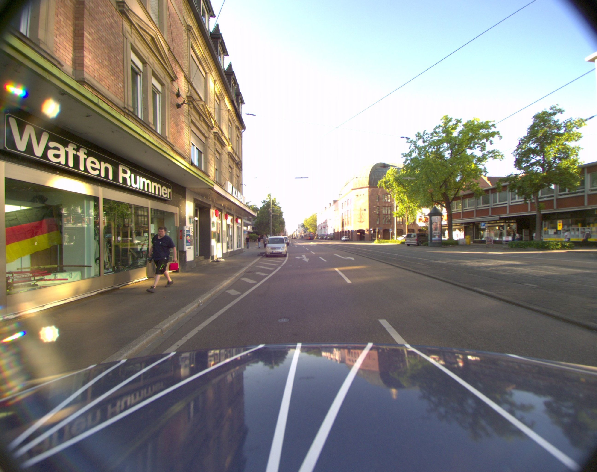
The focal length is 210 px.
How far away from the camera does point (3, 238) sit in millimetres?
4024

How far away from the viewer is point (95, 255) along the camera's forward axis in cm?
494

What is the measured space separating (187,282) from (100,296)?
8.60ft

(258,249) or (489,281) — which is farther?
(258,249)

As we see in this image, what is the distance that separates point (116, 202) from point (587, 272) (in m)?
16.4

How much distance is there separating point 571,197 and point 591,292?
25.9 metres

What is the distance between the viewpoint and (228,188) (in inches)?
502

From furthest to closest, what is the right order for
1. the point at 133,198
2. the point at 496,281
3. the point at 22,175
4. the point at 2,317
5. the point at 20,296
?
the point at 496,281 → the point at 133,198 → the point at 20,296 → the point at 22,175 → the point at 2,317

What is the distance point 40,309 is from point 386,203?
67.2 meters

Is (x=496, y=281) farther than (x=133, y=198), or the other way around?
(x=496, y=281)

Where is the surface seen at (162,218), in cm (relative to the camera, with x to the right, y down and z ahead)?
(-564, -81, 861)

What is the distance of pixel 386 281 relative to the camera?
24.1 feet

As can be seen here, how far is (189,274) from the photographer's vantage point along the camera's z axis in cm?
907

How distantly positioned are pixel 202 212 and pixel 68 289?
8179mm

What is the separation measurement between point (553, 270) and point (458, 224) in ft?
113

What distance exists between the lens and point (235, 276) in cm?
883

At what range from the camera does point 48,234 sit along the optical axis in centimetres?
474

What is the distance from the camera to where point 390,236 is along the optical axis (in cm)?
6585

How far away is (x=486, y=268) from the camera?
9266mm

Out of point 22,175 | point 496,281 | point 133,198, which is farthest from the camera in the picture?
point 496,281

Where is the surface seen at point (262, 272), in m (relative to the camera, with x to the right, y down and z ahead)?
(-1.76, 1.62, 10.03)

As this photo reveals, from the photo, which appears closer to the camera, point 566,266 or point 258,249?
point 566,266

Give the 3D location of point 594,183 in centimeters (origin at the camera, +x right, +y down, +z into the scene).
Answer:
(2782, -517, 1979)
